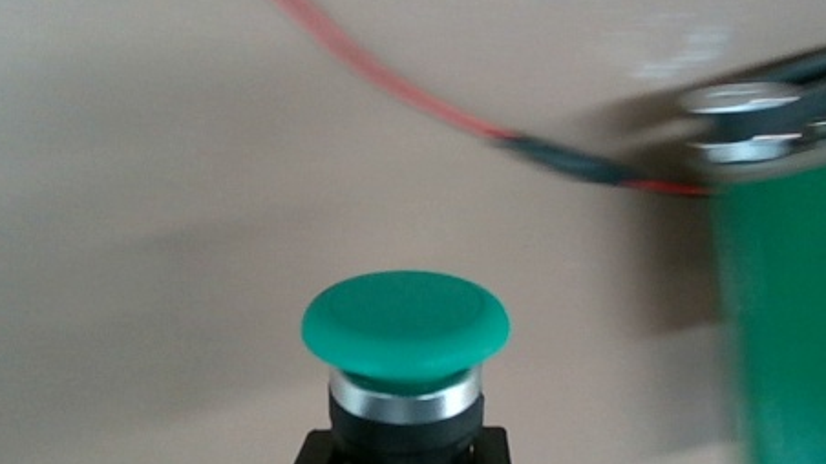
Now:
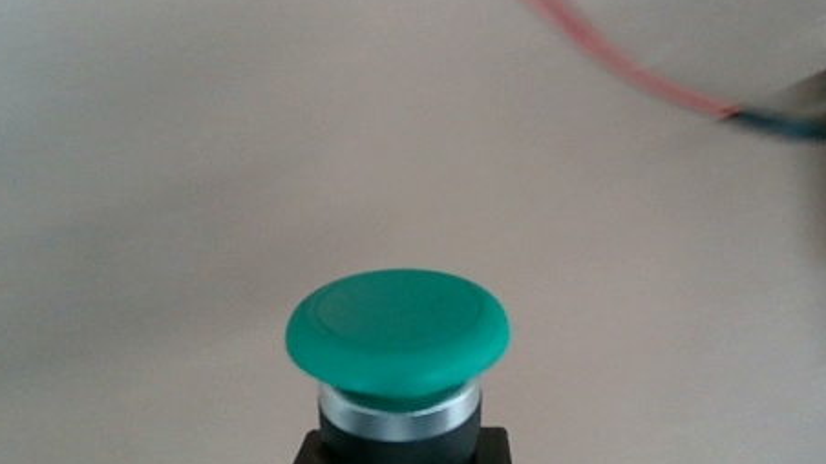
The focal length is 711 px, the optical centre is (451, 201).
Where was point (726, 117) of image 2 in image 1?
[499, 143]
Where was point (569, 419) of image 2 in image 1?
out of view
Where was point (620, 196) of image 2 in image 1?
[368, 226]
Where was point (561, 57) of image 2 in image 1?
[287, 44]
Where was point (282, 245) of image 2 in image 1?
out of view
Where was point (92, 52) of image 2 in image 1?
out of view
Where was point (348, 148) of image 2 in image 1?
[16, 127]
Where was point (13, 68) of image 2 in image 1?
out of view
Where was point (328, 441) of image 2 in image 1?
on the gripper
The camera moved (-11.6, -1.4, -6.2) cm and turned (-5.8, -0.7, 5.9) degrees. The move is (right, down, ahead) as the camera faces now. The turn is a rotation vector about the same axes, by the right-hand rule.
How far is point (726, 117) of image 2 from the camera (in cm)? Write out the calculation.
Match in image 1: (499, 143)
Lens distortion: small
Without the rotation = (499, 143) rotated by (5.8, 0.7, -5.9) degrees = (498, 65)
Parallax in x = 498 - 726 = -228 px
Pixels from centre = 498 - 451 = 47 px
Depth = (focal length * move right - pixels from centre * move ahead) / parallax = (711 * (-11.6) - 47 * (-6.2)) / (-228) = (-8247.6 - (-291.4)) / (-228) = -7956.2 / (-228) = 34.9 cm
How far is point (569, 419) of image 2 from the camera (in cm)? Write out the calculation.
Match in image 1: out of view, so can't triangulate
Depth by eye ~ 41.5 cm
